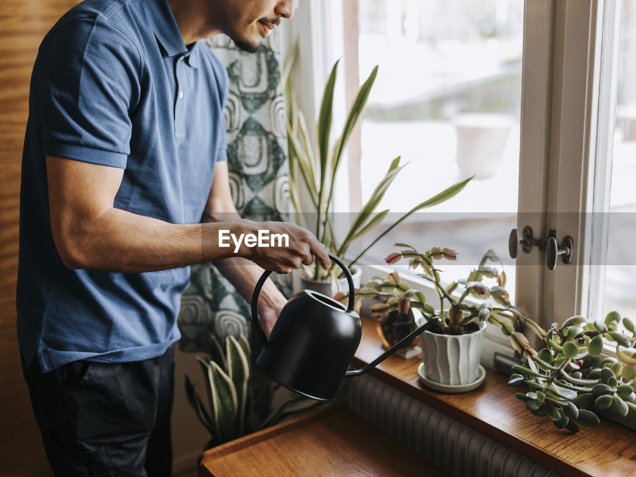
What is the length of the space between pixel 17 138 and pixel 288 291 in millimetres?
943

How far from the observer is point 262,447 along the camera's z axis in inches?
56.4

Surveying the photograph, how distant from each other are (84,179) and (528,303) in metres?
1.01

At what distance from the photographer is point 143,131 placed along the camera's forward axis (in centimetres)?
111

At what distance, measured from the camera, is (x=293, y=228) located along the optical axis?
37.7 inches

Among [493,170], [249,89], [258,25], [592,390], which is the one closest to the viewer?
[592,390]

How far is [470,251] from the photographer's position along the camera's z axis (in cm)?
160

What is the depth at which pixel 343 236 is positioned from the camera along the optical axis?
80.2 inches

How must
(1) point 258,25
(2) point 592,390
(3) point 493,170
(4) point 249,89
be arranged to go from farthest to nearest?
1. (4) point 249,89
2. (3) point 493,170
3. (1) point 258,25
4. (2) point 592,390

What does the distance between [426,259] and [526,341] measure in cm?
27

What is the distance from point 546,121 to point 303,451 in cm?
98

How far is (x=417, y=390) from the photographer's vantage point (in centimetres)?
134

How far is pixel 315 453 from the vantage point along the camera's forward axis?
1402mm

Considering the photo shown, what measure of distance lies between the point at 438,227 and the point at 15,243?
1.28 metres

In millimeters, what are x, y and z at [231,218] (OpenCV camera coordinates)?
(-239, -56, 1535)

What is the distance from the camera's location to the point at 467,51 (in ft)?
4.99

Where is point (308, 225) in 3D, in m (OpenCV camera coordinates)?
(-0.04, -0.05, 2.04)

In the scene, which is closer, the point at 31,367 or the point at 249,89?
the point at 31,367

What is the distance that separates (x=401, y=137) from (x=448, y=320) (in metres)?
0.71

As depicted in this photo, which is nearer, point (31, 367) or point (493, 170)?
point (31, 367)

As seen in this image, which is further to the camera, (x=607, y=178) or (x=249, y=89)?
(x=249, y=89)

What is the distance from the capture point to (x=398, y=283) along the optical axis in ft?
4.42

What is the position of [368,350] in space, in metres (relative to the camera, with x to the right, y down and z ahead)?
(0.14, 0.32, 1.57)
